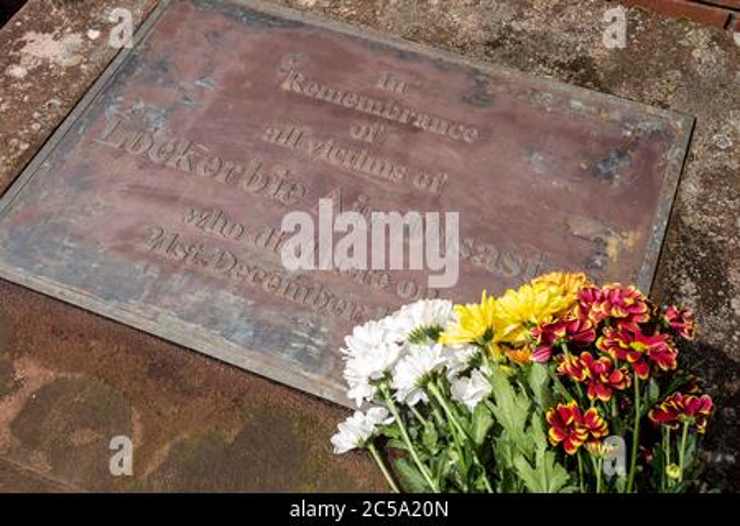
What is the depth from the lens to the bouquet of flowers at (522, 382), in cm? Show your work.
Edges: (348, 396), (711, 396)
True span across the view ≈ 29.7 cm
Apparent span = 711 - 348 = 363 px
Focal length ≈ 1180 px
Depth = focal length · true span / apparent span = 1180 · 29.7 / 363 = 96.5 cm
